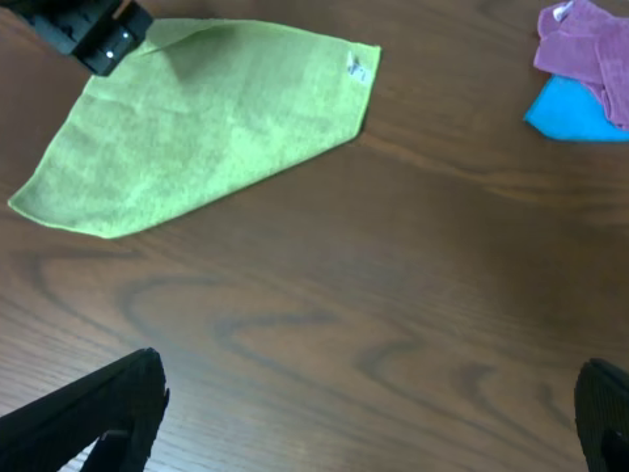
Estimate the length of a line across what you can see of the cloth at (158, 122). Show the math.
Actual span ~ 37.1 cm
Edges: (30, 178), (345, 41)
Span in the image = sqrt((345 - 30)**2 + (178 - 41)**2) = 344 px
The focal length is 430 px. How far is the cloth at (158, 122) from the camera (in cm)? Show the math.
Distance = focal length * actual span / span in the image = 430 * 37.1 / 344 = 46.4 cm
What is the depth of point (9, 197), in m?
0.421
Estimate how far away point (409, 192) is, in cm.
45.7
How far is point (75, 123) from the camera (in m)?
0.450
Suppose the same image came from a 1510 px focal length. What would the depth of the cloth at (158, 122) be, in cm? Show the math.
Distance = focal length * actual span / span in the image = 1510 * 37.1 / 344 = 162.9 cm
